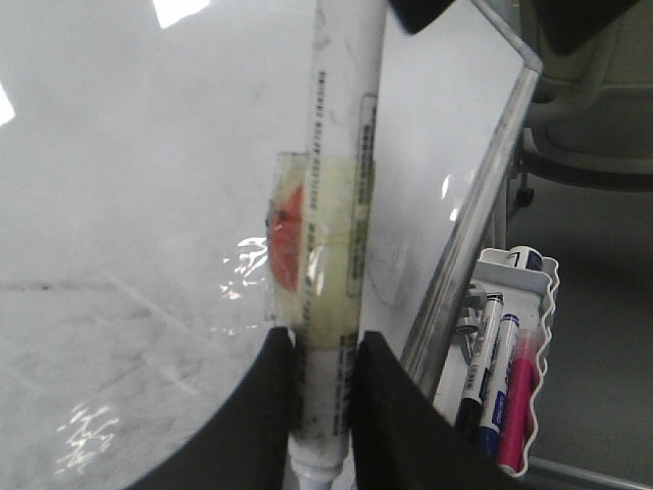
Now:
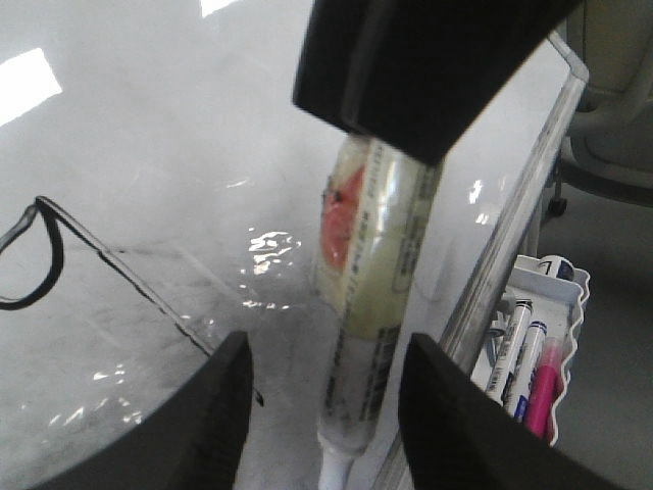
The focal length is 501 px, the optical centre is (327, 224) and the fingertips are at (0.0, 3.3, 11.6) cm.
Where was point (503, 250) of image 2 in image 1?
[464, 247]
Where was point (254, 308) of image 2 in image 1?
[200, 336]
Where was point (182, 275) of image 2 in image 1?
[116, 307]
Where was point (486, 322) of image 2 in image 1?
[451, 321]
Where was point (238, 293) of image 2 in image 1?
[181, 321]
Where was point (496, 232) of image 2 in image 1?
[457, 229]
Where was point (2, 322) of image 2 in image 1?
out of view
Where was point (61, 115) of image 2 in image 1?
out of view
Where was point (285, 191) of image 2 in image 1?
[229, 206]
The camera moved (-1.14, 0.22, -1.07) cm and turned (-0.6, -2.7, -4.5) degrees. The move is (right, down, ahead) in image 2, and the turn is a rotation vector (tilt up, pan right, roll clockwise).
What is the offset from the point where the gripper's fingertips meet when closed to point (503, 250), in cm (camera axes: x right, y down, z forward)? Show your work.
In image 1: (464, 247)
Lens distortion: small, but the point shifts too little to triangulate reliably
Estimated depth ≈ 29.9 cm
Right of the camera = (x − centre x) × depth ÷ focal length = (503 − 327) × 29.9 ÷ 501 = 10.5 cm
Down from the camera = (y − centre y) × depth ÷ focal length = (250 − 224) × 29.9 ÷ 501 = 1.6 cm
Offset = (right, down, depth) − fingertips = (10.5, 1.6, 29.9) − (0.0, 3.3, 11.6) = (10.5, -1.7, 18.3) cm
Between the fingers? no
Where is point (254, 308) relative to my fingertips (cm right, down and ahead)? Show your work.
In image 1: (200, 336)
Lens distortion: small
Without the rotation = (200, 336) rotated by (0.6, 2.7, 4.5) degrees = (217, 320)
Shift in x = 217 − 254 = -37 px
Pixels from centre = 217 − 327 = -110 px
Depth = (focal length × move right − pixels from centre × move ahead) ÷ shift = (501 × (-1.14) − (-110) × (-1.07)) ÷ (-37) = (-571.14 − 117.7) ÷ (-37) = -688.84 ÷ (-37) = 18.6 cm
Right of the camera = (x − centre x) × depth ÷ focal length = (254 − 327) × 18.6 ÷ 501 = -2.7 cm
Down from the camera = (y − centre y) × depth ÷ focal length = (308 − 224) × 18.6 ÷ 501 = 3.1 cm
Offset = (right, down, depth) − fingertips = (-2.7, 3.1, 18.6) − (0.0, 3.3, 11.6) = (-2.7, -0.2, 7.0) cm
Between the fingers? no
